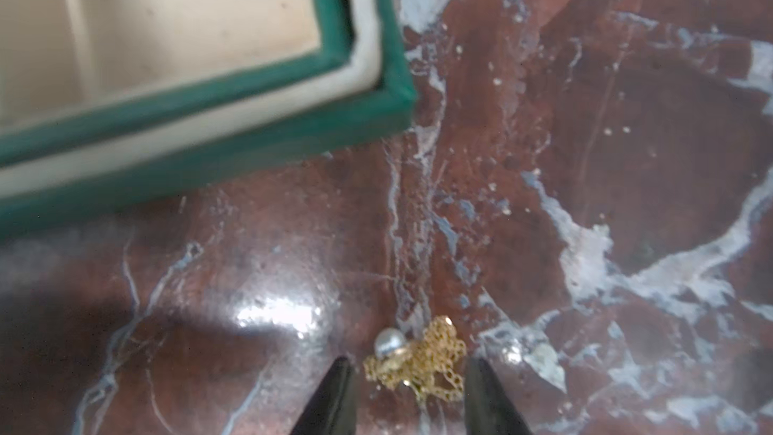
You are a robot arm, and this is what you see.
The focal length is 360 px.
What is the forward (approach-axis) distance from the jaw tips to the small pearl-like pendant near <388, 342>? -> 16 mm.
